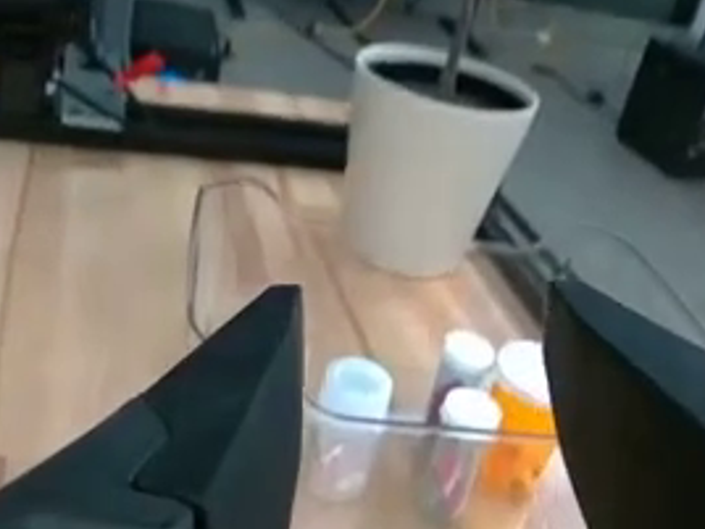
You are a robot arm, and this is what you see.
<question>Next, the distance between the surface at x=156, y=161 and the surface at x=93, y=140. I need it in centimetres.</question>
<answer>5.3 centimetres</answer>
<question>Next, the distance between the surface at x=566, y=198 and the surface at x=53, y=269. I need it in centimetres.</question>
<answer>276.5 centimetres</answer>
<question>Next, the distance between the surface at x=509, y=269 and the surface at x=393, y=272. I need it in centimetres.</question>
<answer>9.7 centimetres</answer>
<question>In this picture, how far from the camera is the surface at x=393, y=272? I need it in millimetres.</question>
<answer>625 millimetres</answer>
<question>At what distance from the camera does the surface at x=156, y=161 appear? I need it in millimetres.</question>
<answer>706 millimetres</answer>
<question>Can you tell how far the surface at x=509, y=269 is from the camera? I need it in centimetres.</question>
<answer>66.0 centimetres</answer>
